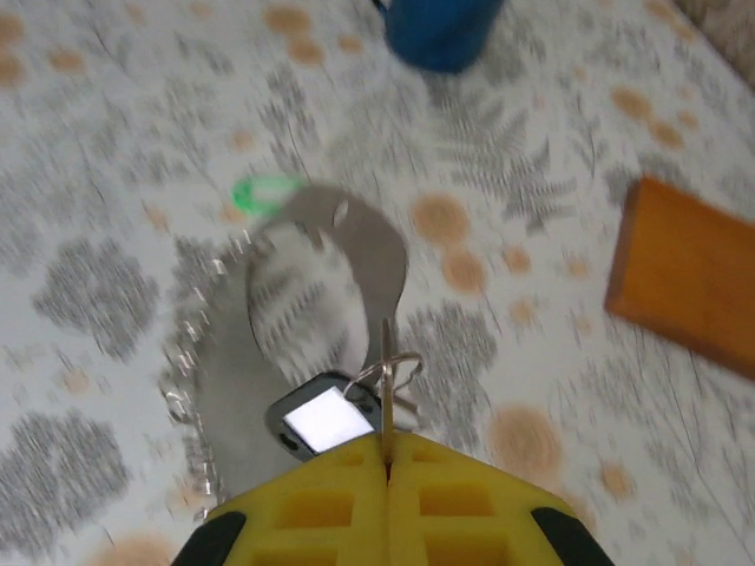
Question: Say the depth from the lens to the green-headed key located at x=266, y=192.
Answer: Roughly 28.9 centimetres.

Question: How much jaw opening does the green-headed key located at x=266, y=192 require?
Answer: I'd put it at 3.4 centimetres.

